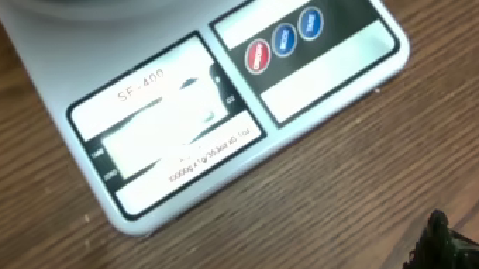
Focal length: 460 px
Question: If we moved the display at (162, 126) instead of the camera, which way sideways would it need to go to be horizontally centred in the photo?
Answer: Right.

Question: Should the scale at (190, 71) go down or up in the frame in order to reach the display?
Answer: Down.

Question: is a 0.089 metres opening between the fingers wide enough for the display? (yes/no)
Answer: Yes.

